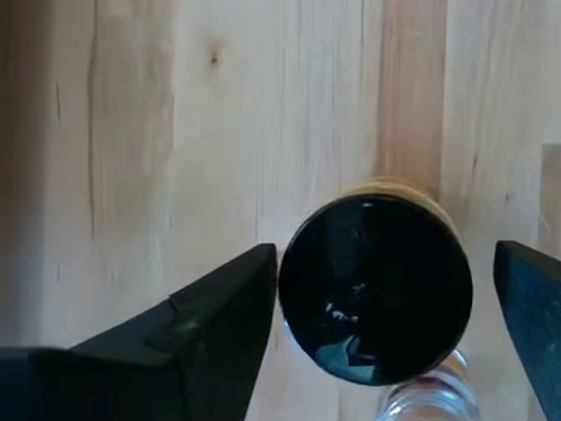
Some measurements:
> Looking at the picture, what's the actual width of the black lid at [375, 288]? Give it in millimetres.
Roughly 48 mm.
